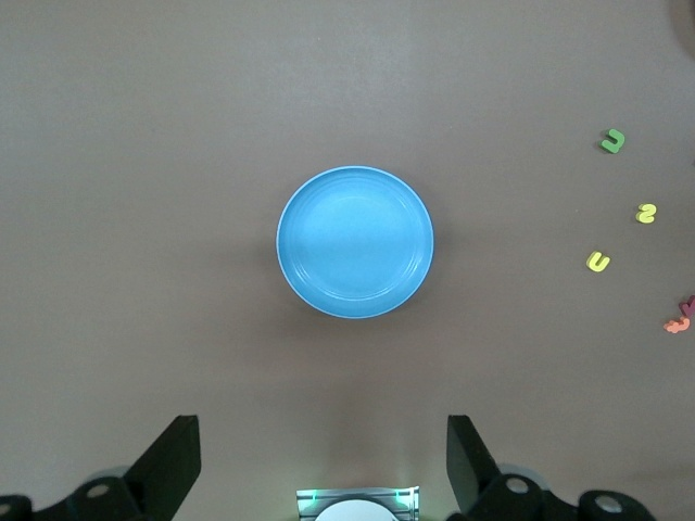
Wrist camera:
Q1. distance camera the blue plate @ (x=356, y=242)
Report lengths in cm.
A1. 55 centimeters.

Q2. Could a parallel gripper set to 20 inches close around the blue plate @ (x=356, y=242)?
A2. Yes.

